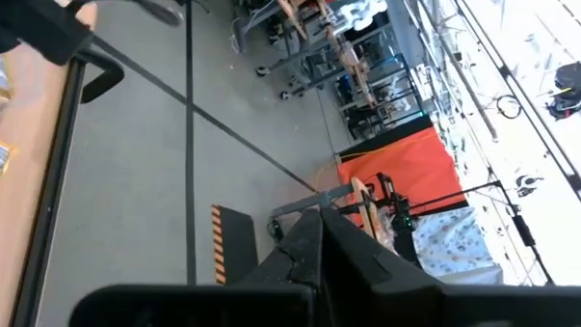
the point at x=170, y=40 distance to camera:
238 centimetres.
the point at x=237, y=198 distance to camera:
243 centimetres.
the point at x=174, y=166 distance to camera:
194 centimetres.
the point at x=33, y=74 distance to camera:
50 centimetres.
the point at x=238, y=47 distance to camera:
352 centimetres.
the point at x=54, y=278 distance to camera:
114 centimetres.
